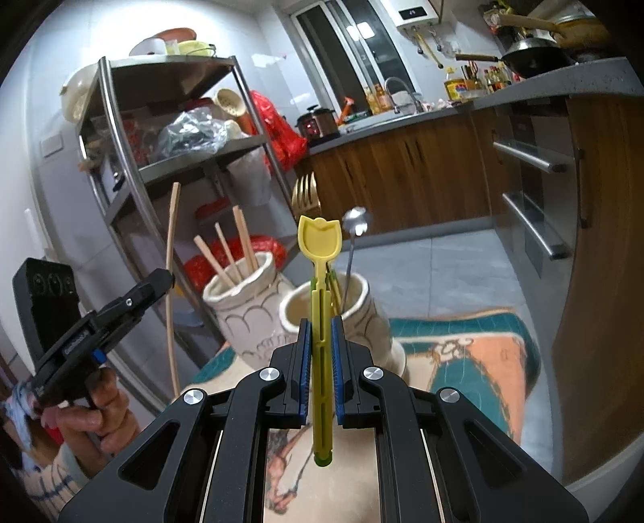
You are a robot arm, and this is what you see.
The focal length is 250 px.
1. Give me the range from the camera to the yellow plastic spoon at (320, 282). Use mm. If something is missing from the image, reply "can't see it".
129 mm.
2. Locate the patterned cloth and estimate the distance from the camera (mm). If something is missing from the image, reply "can't see it".
(475, 362), 204 mm
3. Locate a thin silver utensil with one point. If something is missing from the image, reply "can't see it".
(356, 223)
4. Compute the depth of point (302, 397) in camera coordinates. Use mm.
73 mm.
5. Locate a gold fork and estimate the distance from the camera (mm). If something is missing from the image, reply "can't see it".
(307, 195), 236 mm
